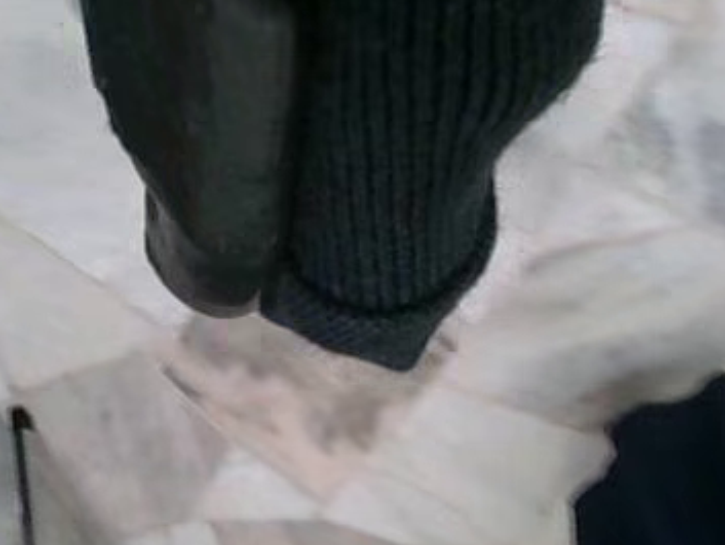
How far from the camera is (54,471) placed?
106.0 cm

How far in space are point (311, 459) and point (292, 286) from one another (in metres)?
1.028

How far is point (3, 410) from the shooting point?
989 mm

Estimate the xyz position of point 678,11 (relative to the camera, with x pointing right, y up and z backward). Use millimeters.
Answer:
(274, 226, -791)

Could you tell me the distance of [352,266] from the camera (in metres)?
0.073

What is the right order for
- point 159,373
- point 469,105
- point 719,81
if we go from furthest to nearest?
point 159,373 > point 719,81 > point 469,105

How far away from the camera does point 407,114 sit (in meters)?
0.067

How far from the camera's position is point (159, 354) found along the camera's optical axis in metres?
0.955

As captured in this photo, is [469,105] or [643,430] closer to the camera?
[469,105]

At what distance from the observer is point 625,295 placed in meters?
0.947

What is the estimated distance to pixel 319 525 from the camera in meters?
1.155

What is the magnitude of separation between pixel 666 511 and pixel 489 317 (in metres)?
0.271

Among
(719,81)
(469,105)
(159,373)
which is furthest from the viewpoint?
(159,373)

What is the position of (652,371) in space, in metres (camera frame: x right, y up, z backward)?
(0.339, -0.119, -1.013)

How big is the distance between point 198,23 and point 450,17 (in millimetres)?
21

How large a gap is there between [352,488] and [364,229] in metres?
1.081

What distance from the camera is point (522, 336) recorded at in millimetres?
970

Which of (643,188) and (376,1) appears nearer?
(376,1)

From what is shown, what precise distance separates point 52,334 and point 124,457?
0.714ft

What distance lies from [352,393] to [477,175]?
37.45 inches

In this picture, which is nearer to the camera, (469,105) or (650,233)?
(469,105)

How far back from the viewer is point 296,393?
3.287 feet

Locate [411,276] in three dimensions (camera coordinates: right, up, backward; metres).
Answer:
(0.004, 0.000, -0.074)
